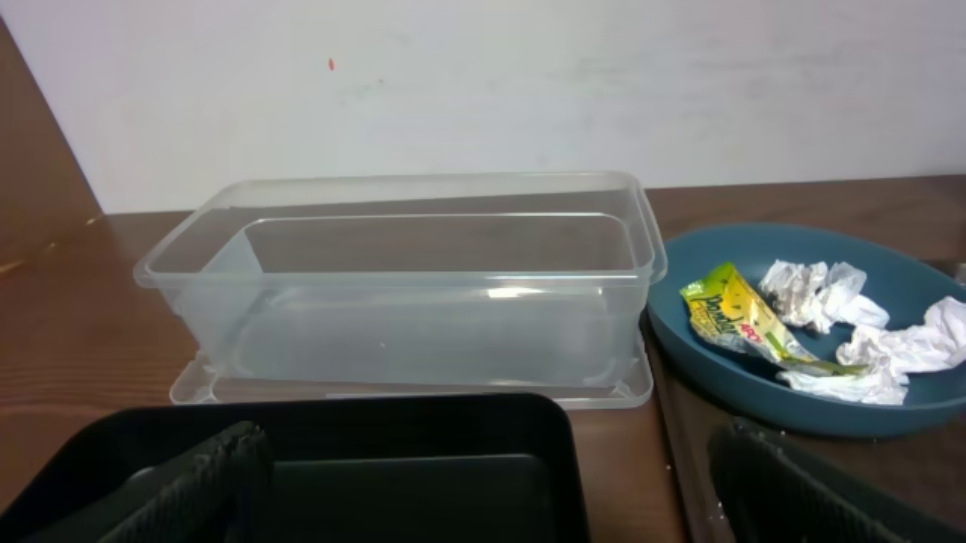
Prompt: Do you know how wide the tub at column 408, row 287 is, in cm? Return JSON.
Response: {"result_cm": 15.8}

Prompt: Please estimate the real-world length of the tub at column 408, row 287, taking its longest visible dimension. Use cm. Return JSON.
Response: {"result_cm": 30.4}

